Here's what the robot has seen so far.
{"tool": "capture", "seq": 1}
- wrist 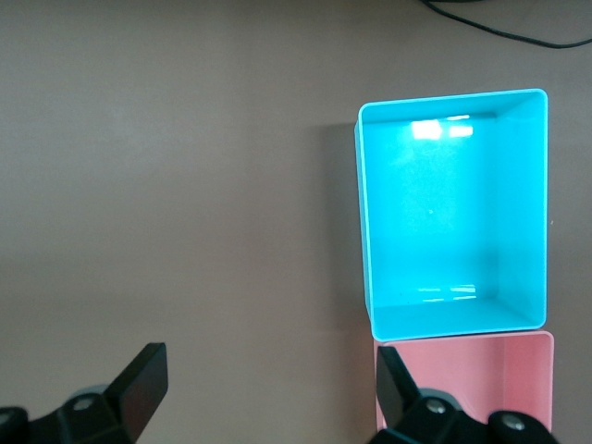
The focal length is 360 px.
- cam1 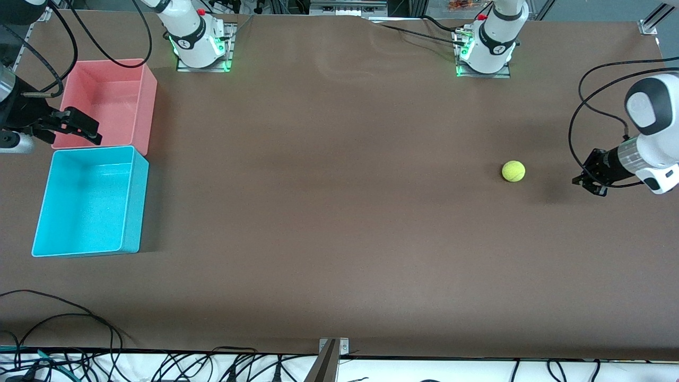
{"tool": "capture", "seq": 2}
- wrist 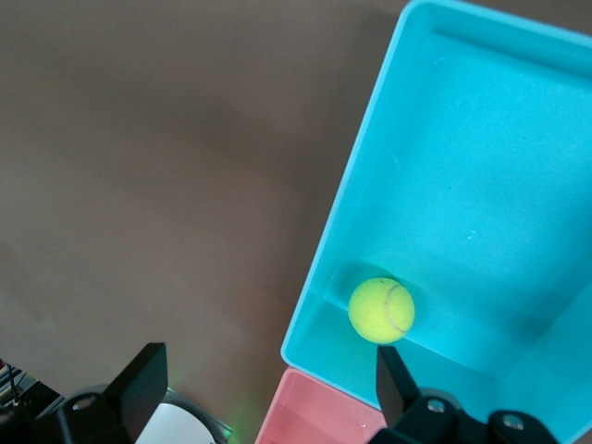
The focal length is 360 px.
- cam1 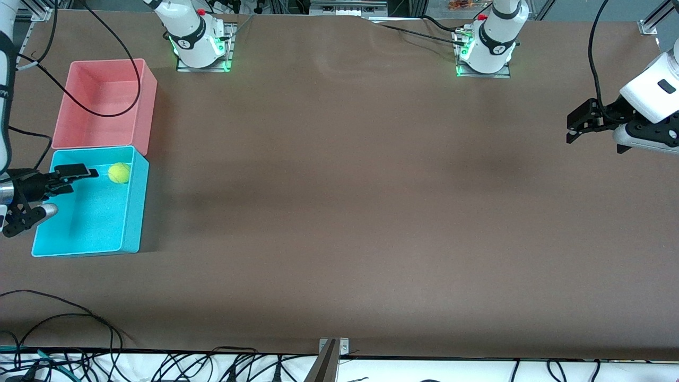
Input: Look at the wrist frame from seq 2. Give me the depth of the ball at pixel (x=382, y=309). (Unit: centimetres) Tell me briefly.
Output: 34.2cm.
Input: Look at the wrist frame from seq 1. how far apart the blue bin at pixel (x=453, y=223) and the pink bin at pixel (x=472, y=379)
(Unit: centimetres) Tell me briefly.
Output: About 27.1cm.
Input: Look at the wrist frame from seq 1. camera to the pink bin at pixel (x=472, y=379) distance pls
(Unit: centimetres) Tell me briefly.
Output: It's 60.2cm away.
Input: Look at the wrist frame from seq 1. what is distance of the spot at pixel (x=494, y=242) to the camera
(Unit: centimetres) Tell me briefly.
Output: 57.4cm from the camera.
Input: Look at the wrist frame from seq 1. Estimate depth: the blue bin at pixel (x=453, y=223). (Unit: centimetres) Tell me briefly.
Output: I'd estimate 57.0cm.
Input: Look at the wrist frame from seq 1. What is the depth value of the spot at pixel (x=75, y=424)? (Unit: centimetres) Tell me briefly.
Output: Somewhere near 9.7cm.
